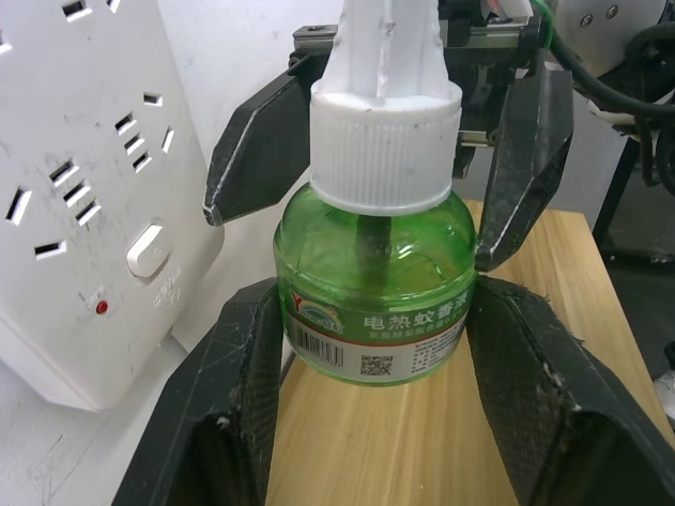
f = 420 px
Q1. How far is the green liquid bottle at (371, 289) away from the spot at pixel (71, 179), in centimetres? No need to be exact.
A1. 8 centimetres

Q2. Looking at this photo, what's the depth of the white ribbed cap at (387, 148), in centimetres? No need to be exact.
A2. 7 centimetres

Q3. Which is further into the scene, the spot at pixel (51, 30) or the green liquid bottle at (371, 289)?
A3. the spot at pixel (51, 30)

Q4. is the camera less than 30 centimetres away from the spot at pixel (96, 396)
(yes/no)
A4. yes

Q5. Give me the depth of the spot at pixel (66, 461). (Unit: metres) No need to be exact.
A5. 0.15 metres

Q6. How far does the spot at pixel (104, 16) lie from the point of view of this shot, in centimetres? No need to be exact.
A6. 11 centimetres

